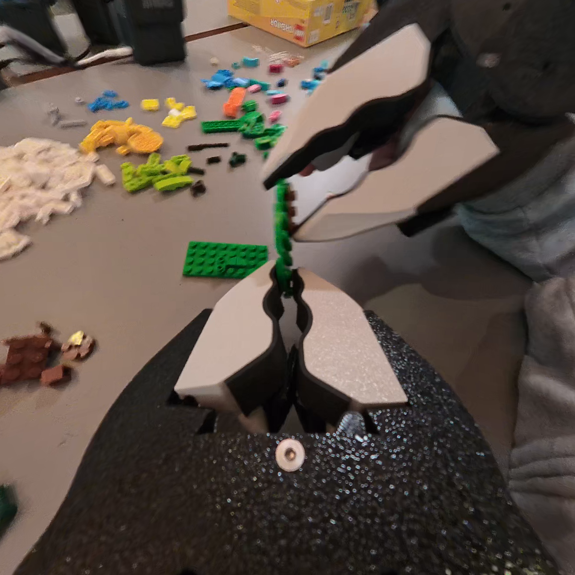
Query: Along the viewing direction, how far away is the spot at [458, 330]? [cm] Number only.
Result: 19.0
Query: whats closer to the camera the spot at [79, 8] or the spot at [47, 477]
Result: spot at [47, 477]
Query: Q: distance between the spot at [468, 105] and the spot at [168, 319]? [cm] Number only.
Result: 20.4
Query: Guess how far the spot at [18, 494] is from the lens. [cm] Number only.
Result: 11.5
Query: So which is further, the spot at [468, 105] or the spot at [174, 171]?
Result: spot at [174, 171]
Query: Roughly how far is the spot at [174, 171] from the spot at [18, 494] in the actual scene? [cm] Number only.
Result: 24.2
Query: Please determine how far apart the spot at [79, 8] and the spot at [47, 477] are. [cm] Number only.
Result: 53.7
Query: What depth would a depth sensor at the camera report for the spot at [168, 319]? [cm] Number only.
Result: 16.7
